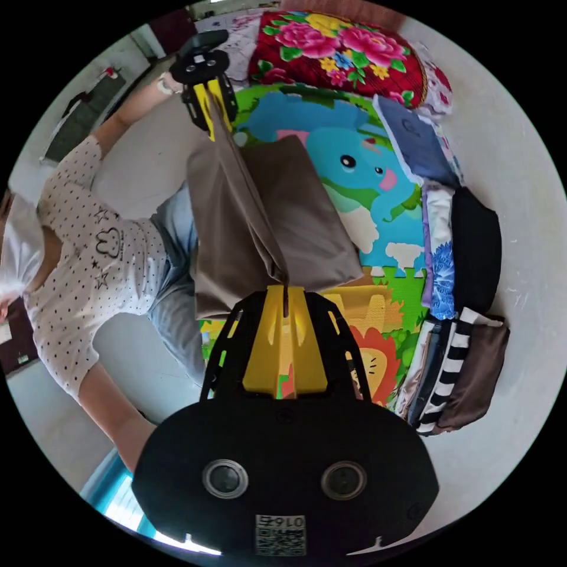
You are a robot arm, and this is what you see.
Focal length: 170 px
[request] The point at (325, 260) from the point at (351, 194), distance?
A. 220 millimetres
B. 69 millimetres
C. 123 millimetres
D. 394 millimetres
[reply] A
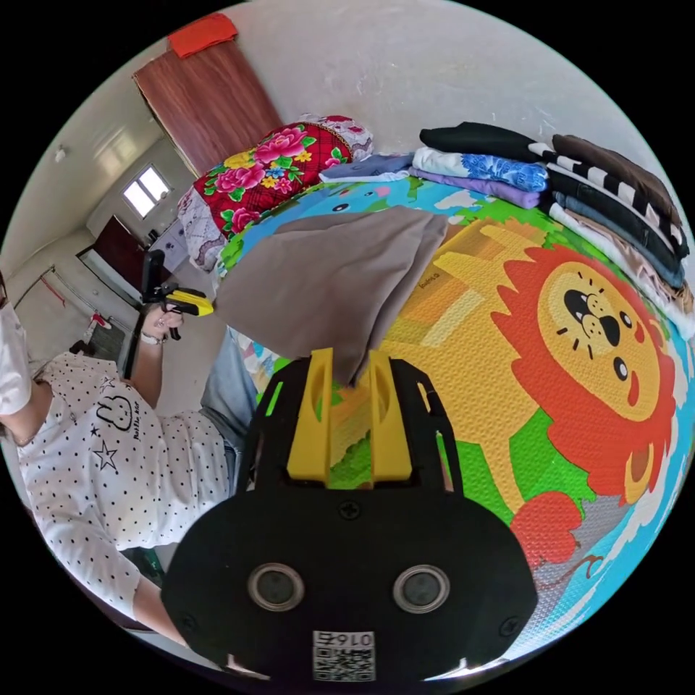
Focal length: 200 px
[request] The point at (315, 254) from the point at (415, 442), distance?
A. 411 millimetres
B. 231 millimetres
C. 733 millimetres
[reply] A
